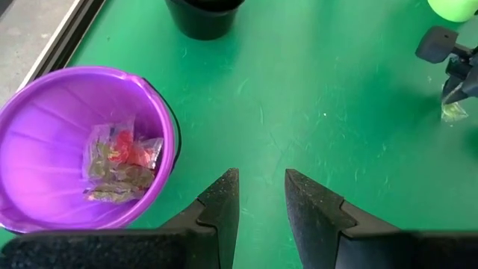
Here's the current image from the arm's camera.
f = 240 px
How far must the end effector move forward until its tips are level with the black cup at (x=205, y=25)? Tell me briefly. Close to 30.2 cm.
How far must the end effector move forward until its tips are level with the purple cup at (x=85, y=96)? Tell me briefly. Close to 17.3 cm.
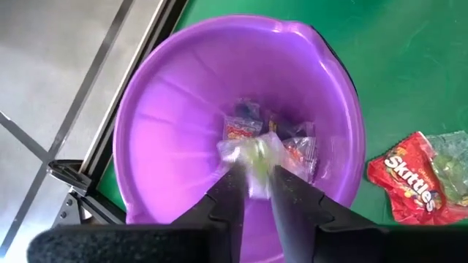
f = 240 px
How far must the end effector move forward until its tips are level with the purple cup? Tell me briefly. Close to 9.4 cm.
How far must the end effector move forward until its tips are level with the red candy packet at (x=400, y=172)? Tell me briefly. Close to 10.1 cm.
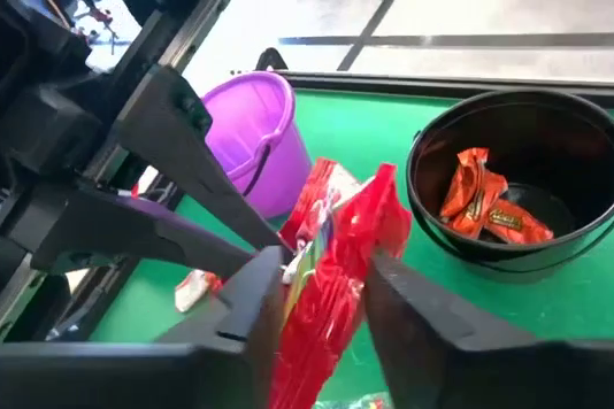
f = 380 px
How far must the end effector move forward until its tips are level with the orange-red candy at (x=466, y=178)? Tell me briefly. Close to 24.0 cm.
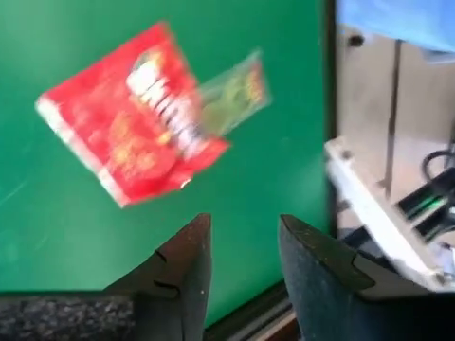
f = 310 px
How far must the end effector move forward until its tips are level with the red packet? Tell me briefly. Close to 5.9 cm.
